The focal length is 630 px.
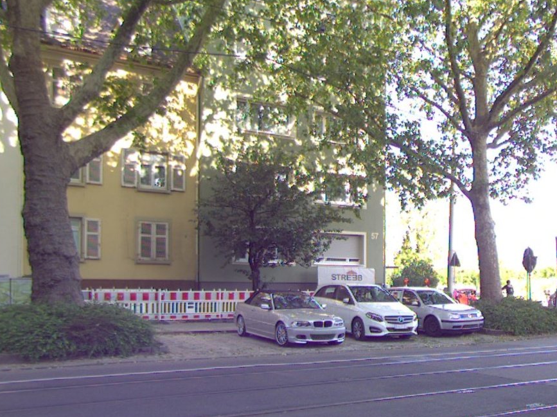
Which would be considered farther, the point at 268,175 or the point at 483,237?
the point at 268,175

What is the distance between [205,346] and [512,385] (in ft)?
27.4

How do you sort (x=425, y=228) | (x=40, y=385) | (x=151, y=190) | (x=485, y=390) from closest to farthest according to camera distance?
1. (x=485, y=390)
2. (x=40, y=385)
3. (x=151, y=190)
4. (x=425, y=228)

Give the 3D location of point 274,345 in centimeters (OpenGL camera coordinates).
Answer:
(-9, -316, -1505)

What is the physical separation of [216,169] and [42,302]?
15.2 m

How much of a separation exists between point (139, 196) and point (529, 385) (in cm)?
2202

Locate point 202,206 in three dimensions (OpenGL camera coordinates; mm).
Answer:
(-3242, 23, -28519)

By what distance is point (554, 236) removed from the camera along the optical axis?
68.6ft

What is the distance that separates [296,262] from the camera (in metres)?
30.3

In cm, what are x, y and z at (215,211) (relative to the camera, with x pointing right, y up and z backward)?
(-235, -13, -2492)

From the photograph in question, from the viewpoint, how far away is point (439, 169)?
21271 mm

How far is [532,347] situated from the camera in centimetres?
1312

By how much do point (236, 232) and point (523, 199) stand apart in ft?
38.2

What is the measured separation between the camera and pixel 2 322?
1330 centimetres

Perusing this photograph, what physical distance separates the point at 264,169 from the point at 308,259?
193 inches

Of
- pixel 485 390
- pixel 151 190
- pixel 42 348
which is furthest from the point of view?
pixel 151 190

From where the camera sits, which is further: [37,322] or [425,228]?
[425,228]

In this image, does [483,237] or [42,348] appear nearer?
[42,348]

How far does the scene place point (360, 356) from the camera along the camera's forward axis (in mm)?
11544

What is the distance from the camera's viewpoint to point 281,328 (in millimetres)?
15682

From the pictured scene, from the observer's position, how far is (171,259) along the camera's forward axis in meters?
28.2

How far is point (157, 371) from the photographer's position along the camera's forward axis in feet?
32.9

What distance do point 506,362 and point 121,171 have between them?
20.3m
